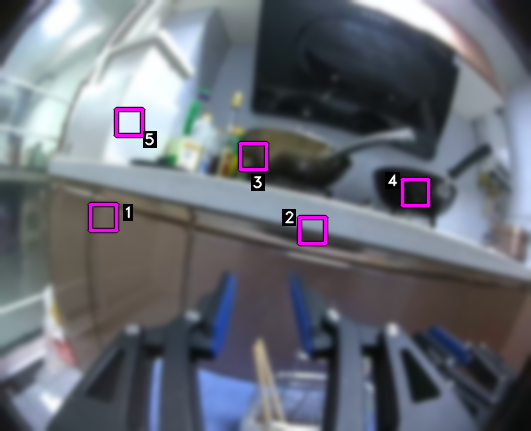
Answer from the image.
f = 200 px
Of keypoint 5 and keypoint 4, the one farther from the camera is keypoint 4.
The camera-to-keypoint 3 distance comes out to 53.2cm.
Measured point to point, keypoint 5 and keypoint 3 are 33.3cm apart.
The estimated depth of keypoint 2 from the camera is 25.8cm.
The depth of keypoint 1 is 30.5cm.
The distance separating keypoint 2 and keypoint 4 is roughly 41.4cm.
